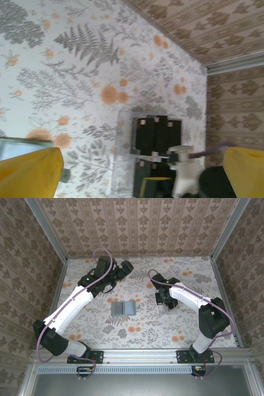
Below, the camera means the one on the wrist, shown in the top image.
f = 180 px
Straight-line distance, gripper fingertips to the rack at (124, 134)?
358 mm.
